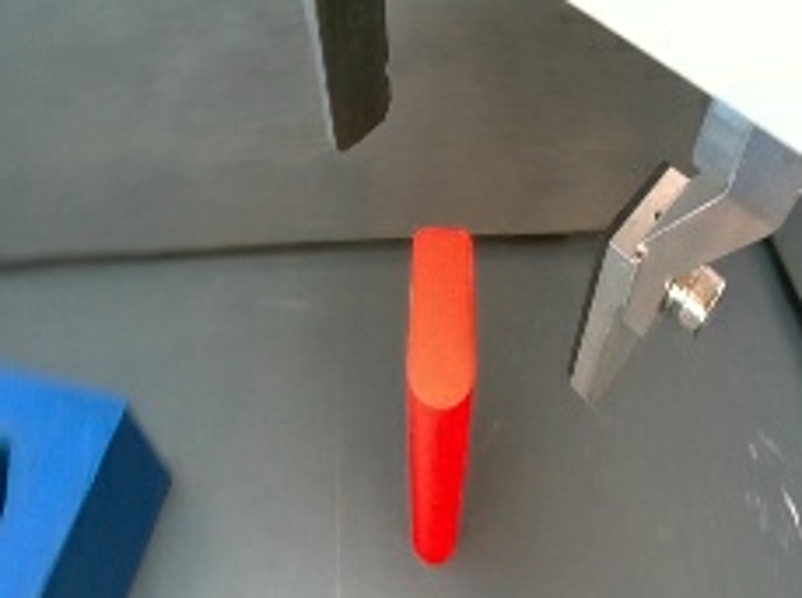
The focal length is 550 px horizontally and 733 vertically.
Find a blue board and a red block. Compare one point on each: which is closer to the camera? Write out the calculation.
Blue board: at (85, 491), depth ≈ 19.3 cm
Red block: at (443, 312), depth ≈ 16.9 cm
Comparison: 16.9 < 19.3
Closer to the camera: red block
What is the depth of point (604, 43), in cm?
29.8
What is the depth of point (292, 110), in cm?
29.3
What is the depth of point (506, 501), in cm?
24.9
